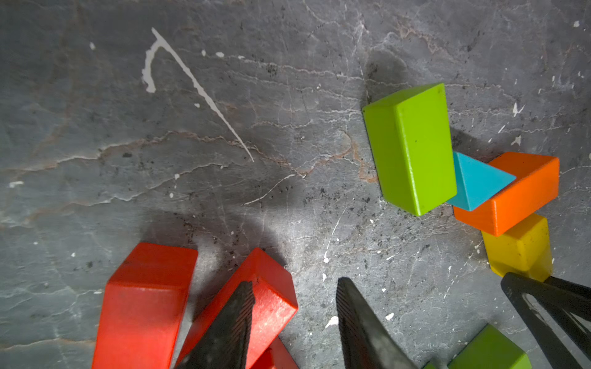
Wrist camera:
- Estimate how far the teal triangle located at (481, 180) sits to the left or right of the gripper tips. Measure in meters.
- Right: 0.110 meters.
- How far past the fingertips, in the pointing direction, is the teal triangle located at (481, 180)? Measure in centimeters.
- 4.6 centimeters.
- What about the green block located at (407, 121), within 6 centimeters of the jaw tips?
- No.
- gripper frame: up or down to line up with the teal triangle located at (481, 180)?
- Up.
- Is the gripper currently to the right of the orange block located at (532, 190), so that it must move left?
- No.
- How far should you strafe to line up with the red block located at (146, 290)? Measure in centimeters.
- Left: 6.0 centimeters.
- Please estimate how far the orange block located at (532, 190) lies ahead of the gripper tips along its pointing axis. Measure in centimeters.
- 5.6 centimeters.
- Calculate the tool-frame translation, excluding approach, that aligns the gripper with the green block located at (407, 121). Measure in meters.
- Right: 0.054 meters / up: 0.066 meters.
